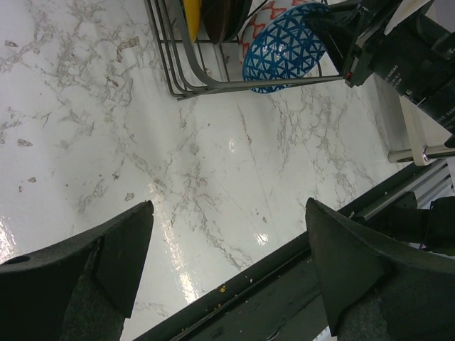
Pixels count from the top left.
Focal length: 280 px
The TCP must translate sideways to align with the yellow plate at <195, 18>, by 3.4 cm to the left.
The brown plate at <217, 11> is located 23.2 cm from the end effector's fingertips.
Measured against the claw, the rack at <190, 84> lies left.
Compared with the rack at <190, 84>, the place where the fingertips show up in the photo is lower.
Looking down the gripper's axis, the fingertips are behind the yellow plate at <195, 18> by 21.0 cm.
